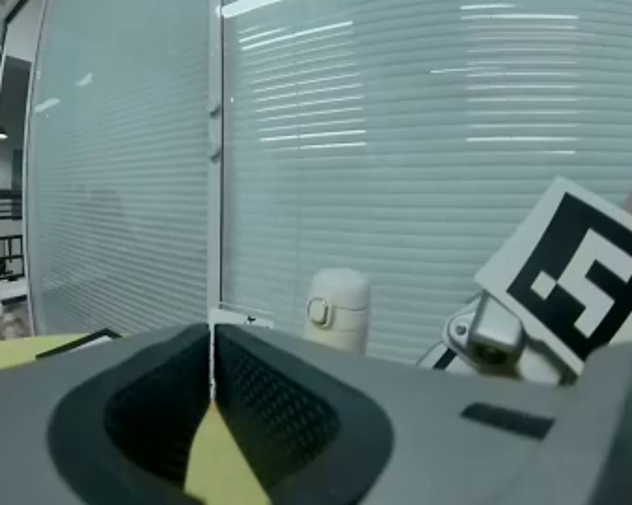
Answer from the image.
Q1. Locate a white bottle with one point.
A1. (336, 308)

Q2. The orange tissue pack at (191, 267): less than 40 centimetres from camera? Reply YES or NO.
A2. I can't spot any orange tissue pack.

